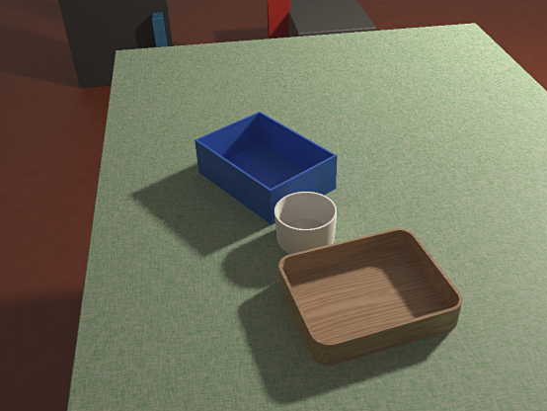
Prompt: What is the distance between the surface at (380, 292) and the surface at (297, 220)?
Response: 22.6 centimeters

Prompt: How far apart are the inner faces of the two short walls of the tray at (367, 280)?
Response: 22.9 centimeters

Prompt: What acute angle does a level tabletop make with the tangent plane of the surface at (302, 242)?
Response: 87°

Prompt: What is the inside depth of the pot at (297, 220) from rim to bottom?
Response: 5.8 centimeters

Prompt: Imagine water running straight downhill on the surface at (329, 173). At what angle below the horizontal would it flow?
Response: 90°

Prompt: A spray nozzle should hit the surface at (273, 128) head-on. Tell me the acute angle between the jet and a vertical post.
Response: 90°

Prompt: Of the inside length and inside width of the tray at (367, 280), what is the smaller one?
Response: 18.5 centimeters

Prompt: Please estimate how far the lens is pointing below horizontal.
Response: 38°

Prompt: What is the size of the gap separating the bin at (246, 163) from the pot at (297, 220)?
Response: 1.3 centimeters

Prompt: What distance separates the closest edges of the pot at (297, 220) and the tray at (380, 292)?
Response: 2.6 centimeters

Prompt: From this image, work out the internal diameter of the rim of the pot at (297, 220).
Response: 10.1 centimeters

